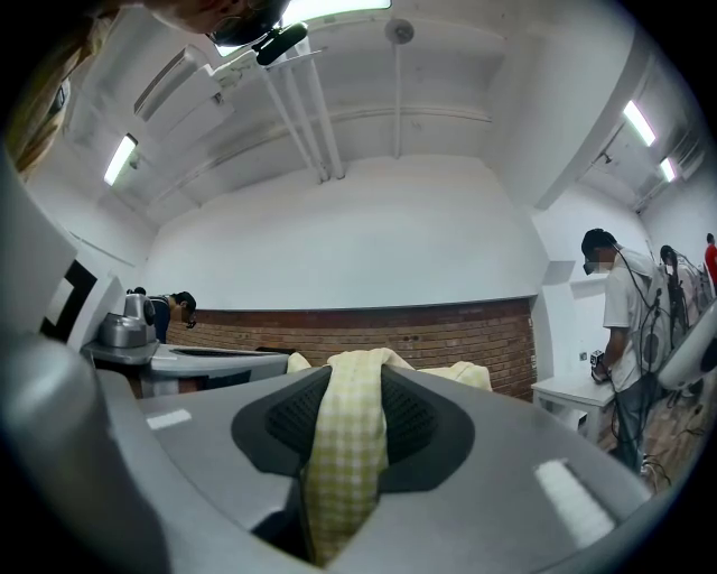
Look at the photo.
Which sits closer to the camera, point (270, 297) or point (271, 158), in this frame? Tell me briefly.
Answer:
Should be point (270, 297).
Who's closer to the camera, point (441, 182) or point (292, 191)? Tell me briefly.
Answer:
Closer: point (441, 182)
From this vantage point, how far off is point (430, 206)? Tell me briefly.
Answer:
About 4.5 feet.
What's the distance to point (492, 167) from the camera position? Tell me briefly.
Answer:
Around 4.5 feet.
How far away does point (244, 317) sit from the point where this was shot? Answer in a sentence.
Answer:
The depth is 4.7 feet.
